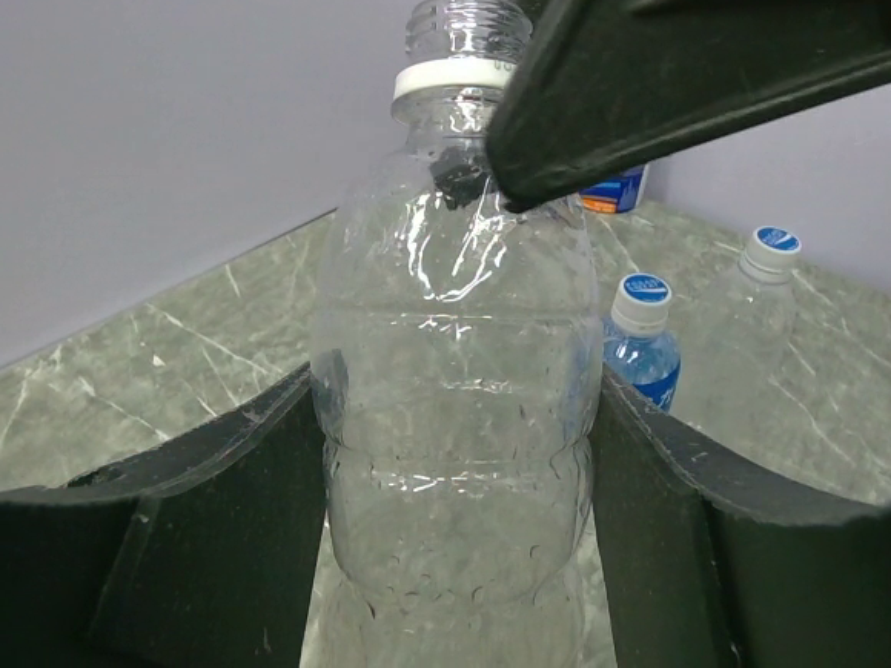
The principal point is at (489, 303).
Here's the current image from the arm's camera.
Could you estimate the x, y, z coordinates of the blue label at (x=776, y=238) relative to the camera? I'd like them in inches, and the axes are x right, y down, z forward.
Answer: (7.0, -1.6, 14.5)
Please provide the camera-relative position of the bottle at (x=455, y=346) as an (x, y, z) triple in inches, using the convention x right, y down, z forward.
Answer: (-0.2, 0.3, 4.0)
